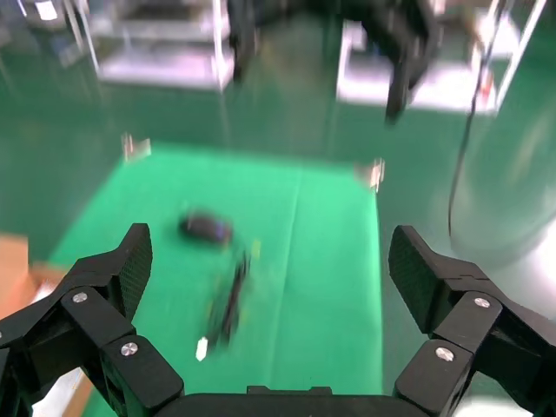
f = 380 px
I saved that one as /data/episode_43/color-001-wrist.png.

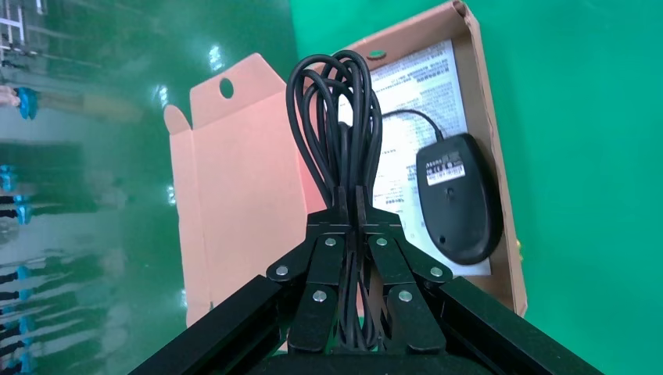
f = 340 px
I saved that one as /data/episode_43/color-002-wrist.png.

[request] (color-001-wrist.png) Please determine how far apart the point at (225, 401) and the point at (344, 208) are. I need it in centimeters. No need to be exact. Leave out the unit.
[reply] 60
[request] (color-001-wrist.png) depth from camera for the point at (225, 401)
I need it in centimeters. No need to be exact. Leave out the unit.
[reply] 7
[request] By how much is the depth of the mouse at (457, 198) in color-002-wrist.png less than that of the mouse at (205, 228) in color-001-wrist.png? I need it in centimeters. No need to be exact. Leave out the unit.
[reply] 33
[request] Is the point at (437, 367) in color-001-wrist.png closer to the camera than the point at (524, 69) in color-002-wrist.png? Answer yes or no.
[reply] Yes.
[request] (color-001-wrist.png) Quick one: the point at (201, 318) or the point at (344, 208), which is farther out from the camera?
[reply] point at (344, 208)
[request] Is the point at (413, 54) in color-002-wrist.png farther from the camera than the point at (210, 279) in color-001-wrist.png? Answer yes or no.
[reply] No.
